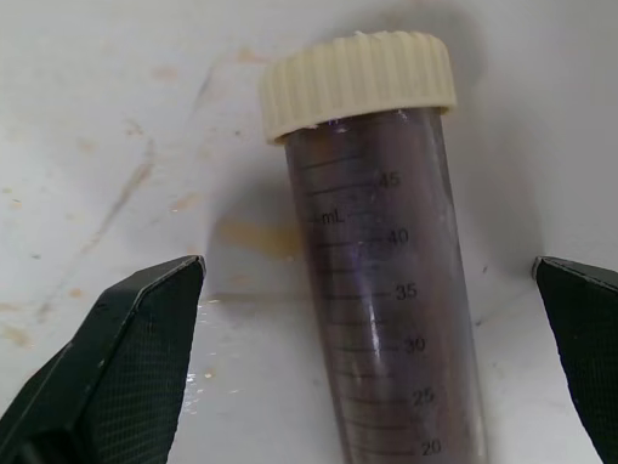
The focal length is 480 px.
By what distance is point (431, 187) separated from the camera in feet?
0.266

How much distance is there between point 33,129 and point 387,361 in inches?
3.50

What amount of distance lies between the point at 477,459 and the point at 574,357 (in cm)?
2.6

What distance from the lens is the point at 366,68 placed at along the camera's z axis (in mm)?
75

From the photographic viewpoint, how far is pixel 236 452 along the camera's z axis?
0.109 meters

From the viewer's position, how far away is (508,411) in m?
0.102

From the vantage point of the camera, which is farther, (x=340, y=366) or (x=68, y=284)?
(x=68, y=284)

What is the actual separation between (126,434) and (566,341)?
76mm

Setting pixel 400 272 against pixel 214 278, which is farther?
pixel 214 278

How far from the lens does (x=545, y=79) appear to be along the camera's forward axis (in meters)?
0.096

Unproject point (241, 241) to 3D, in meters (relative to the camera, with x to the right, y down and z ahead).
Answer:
(-0.015, 0.002, 0.106)

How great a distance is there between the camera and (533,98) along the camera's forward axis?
0.316ft

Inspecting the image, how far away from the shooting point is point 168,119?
10.4cm

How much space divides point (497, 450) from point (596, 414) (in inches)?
1.31

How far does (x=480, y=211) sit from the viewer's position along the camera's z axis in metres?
0.099

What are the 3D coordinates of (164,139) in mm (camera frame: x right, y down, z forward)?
(-31, -20, 104)

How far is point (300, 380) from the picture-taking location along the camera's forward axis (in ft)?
0.351

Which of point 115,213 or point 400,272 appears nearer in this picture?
point 400,272

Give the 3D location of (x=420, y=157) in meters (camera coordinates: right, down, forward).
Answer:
(0.019, -0.013, 0.080)
